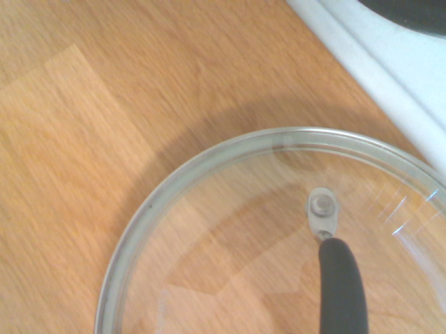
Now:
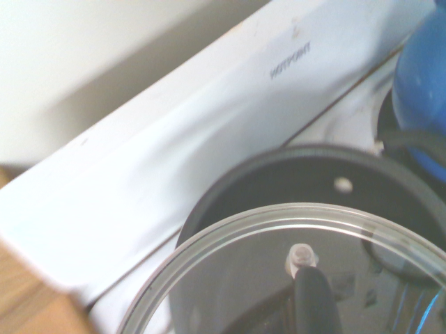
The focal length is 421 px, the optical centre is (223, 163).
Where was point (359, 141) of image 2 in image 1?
out of view
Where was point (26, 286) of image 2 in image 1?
out of view
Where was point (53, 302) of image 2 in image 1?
out of view
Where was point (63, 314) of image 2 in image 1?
out of view
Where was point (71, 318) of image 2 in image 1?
out of view
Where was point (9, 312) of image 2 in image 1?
out of view
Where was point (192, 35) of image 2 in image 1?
out of view
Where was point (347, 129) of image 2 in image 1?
out of view
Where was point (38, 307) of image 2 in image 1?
out of view
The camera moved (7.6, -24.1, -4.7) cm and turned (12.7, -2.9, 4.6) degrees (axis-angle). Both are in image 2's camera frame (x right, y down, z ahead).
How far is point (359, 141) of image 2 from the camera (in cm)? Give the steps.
Same point in image 1: out of view, so can't triangulate
Estimated depth ≈ 39.1 cm
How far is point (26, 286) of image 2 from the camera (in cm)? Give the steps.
Same point in image 1: out of view, so can't triangulate
Estimated depth ≈ 34.3 cm
